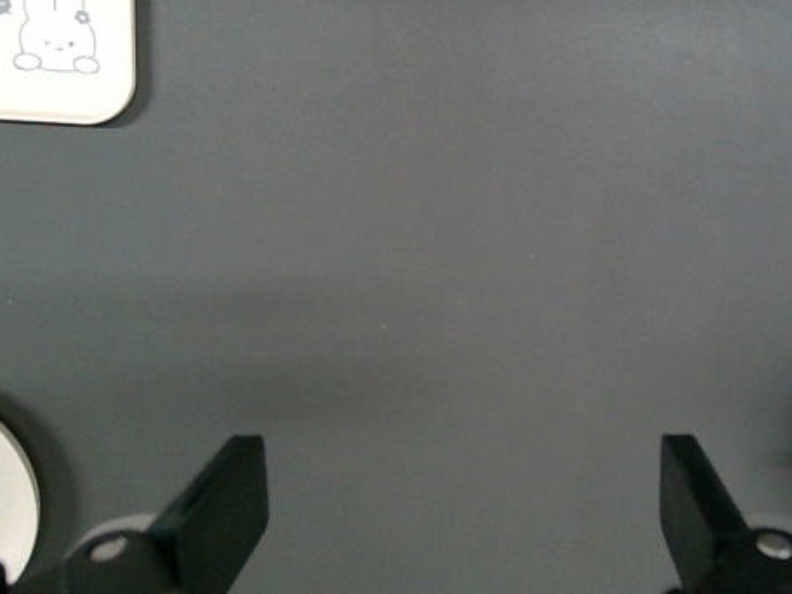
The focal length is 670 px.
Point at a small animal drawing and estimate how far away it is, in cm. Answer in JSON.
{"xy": [56, 35], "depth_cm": 47.5}
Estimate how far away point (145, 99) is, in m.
0.487
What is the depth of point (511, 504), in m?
0.547
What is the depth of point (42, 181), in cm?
49.3
